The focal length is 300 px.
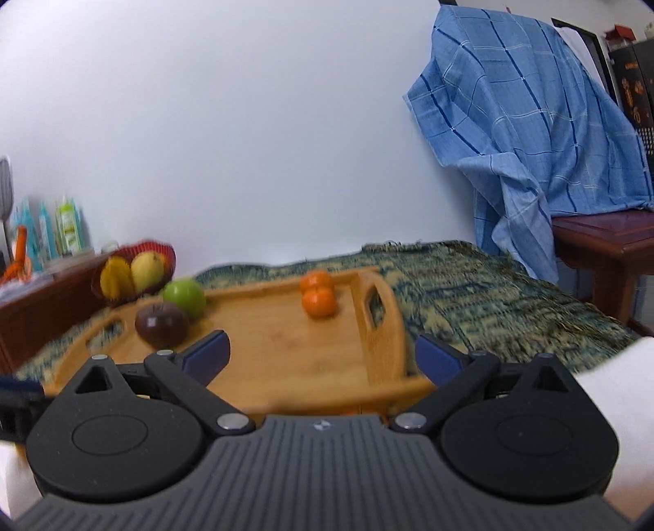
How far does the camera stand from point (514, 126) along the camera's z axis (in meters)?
0.557

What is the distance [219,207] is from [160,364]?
2.470 ft

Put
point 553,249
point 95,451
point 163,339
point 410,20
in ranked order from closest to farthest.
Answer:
point 95,451
point 163,339
point 553,249
point 410,20

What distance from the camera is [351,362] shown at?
238mm

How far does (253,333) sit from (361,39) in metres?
0.780

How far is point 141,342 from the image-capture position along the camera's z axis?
1.066 feet

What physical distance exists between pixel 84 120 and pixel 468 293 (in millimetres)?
1172

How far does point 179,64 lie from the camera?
682 mm

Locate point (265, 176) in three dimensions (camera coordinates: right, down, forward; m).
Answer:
(-0.147, -0.215, 0.755)

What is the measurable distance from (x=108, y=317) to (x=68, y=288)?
1.089 ft

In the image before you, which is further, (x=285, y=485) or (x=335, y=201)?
(x=335, y=201)

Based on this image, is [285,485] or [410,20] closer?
[285,485]

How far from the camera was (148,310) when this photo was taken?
0.988ft

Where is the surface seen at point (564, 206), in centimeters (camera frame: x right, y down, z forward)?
(58.8, -13.1, 56.5)

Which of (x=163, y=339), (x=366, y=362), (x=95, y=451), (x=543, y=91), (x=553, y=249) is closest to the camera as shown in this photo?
(x=95, y=451)

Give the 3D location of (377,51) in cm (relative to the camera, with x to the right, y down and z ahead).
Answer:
(14.6, -55.9, 67.0)

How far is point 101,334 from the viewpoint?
377mm

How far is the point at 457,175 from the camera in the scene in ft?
2.428

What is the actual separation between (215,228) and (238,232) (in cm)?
6.7

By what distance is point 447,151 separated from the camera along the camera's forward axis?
653mm

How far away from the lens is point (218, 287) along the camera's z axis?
563 mm

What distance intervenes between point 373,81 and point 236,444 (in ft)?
2.716
